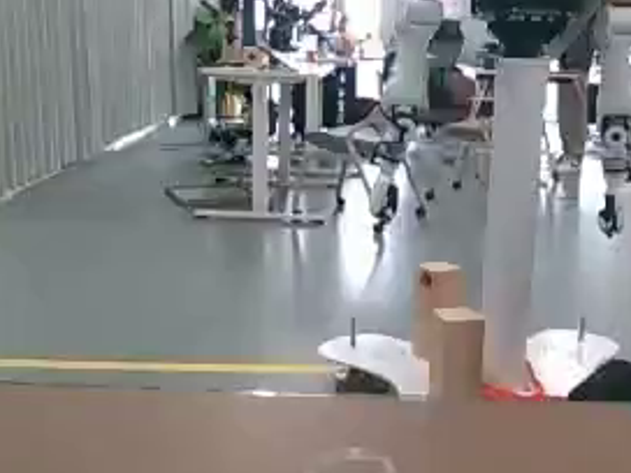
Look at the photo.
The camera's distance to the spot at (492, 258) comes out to 6.9 feet.
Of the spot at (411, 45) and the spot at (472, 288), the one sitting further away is the spot at (472, 288).
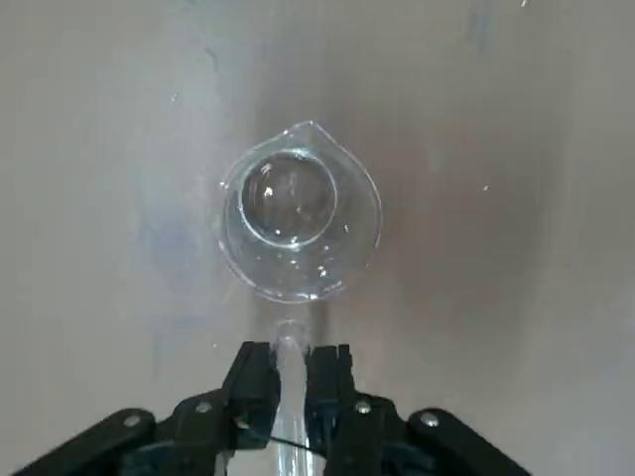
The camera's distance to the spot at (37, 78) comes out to 0.8 feet.
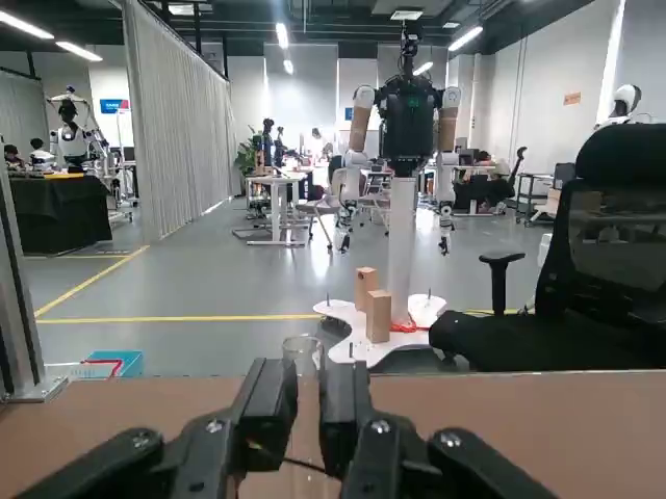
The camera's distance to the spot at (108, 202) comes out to 20.0 feet.
